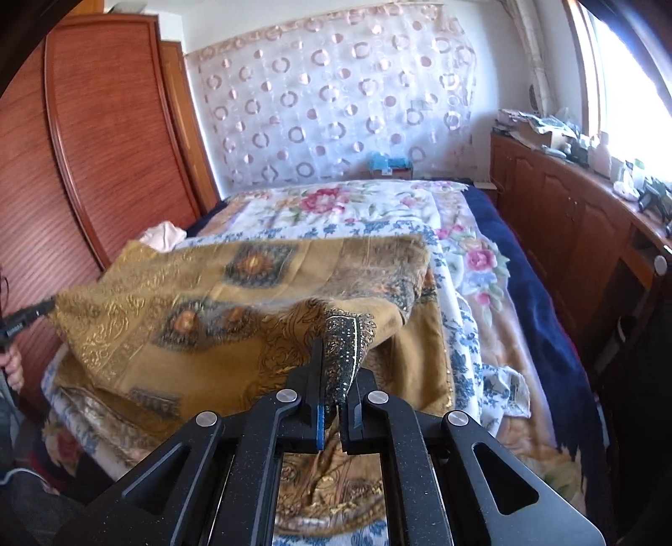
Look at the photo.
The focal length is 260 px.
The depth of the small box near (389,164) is 5.8 feet.
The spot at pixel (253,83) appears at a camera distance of 5.3 feet.
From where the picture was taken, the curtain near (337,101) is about 5.4 feet away.
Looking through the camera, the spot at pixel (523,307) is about 1.7 feet away.
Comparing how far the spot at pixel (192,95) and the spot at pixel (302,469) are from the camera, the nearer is the spot at pixel (302,469).
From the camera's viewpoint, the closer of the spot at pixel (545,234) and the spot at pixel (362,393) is the spot at pixel (362,393).
